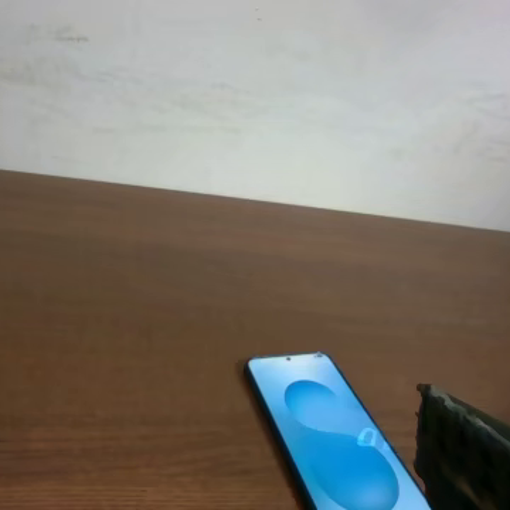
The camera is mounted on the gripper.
**how far from the phone located at (x=350, y=473) are the gripper tips right now
Report lengths in centimetres.**
23.3 cm

